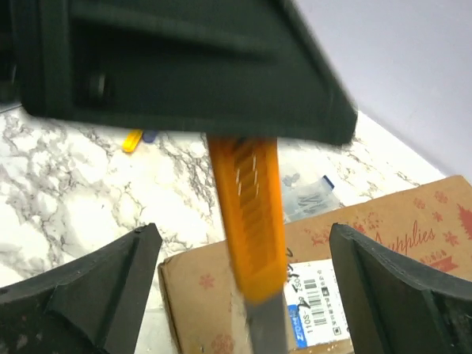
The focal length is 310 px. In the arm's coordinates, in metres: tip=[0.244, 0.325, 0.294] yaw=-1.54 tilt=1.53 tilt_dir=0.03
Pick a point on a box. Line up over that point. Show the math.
Box: at (439, 223)
Going straight down, the gripper lands at: (243, 233)
Offset right in the image: about 0.258 m
Offset up in the image: about 0.124 m
Image right, in the arm's axes = (cos(yaw), sin(yaw)) = (cos(-1.54), sin(-1.54)) = (0.031, -1.000)
Image up, in the arm's axes = (-sin(yaw), cos(yaw)) = (1.000, 0.031)
Move = offset right * image right + offset up * image up = 0.258 * (0.031, -1.000) + 0.124 * (1.000, 0.031) = (0.132, -0.254) m
Target = tip + move = (0.244, 0.325) + (0.132, -0.254) = (0.376, 0.071) m
Length of the move = sqrt(0.132^2 + (-0.254)^2) = 0.286 m
Lined up already (within 0.02 m)? 0.286 >= 0.02, so no
